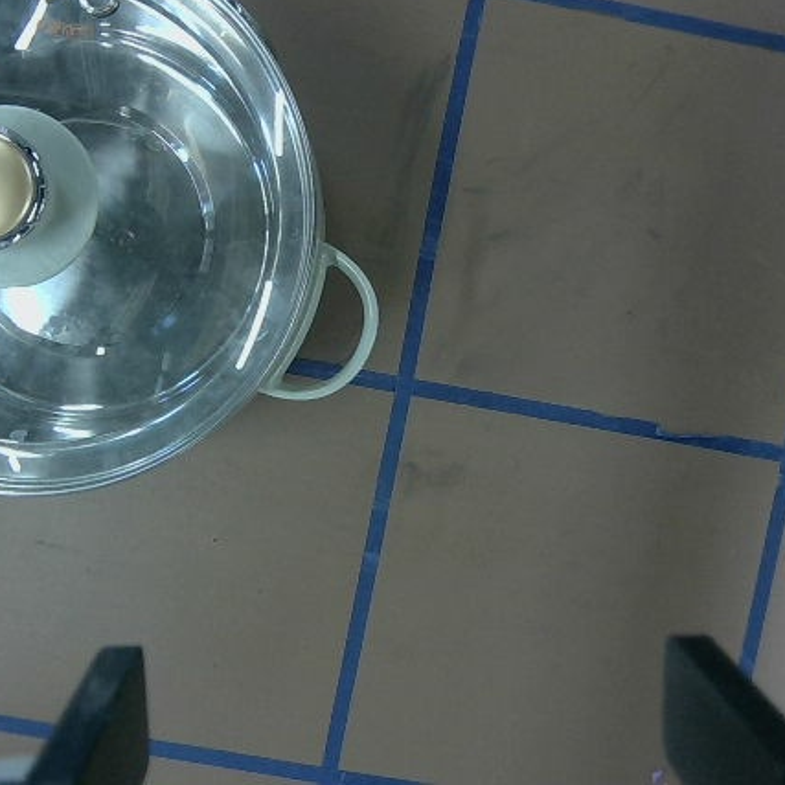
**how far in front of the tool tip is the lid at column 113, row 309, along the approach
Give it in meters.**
0.286 m.

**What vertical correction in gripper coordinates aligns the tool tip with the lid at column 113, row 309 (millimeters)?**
50 mm up.

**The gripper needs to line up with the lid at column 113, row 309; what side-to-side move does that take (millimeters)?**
128 mm left.

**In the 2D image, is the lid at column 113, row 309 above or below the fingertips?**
Above.

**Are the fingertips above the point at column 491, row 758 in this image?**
Yes.

